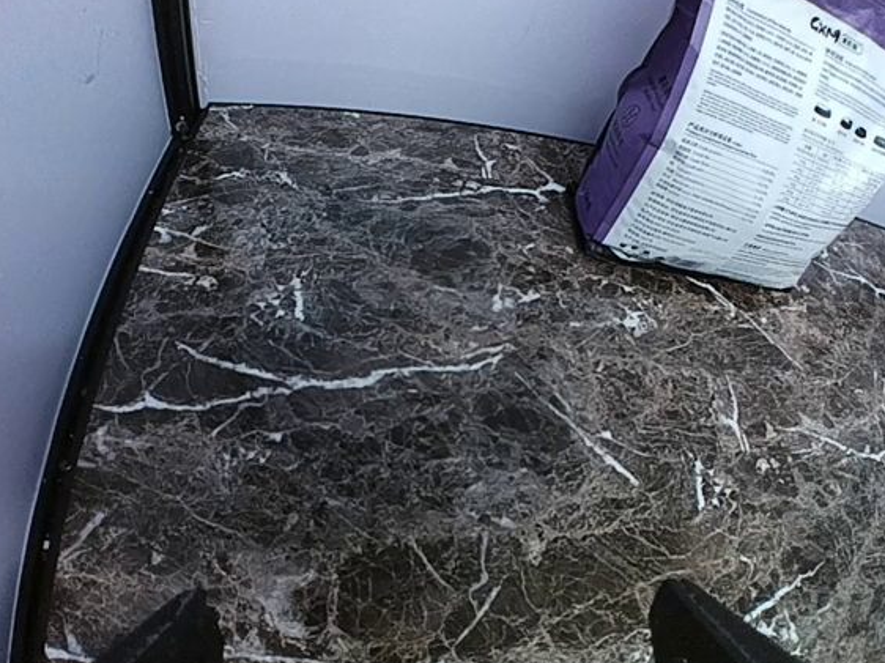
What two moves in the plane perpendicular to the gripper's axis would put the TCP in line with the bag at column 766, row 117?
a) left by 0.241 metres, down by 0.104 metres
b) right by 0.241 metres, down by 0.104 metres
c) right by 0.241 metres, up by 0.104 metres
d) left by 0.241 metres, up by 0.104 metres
c
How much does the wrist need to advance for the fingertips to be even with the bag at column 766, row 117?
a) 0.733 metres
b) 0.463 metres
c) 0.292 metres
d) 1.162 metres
c
